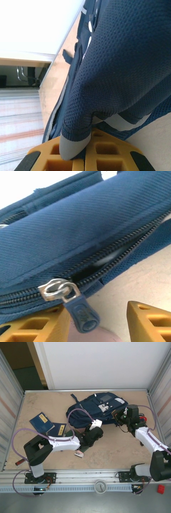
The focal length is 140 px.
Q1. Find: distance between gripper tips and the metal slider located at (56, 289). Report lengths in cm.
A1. 4.1

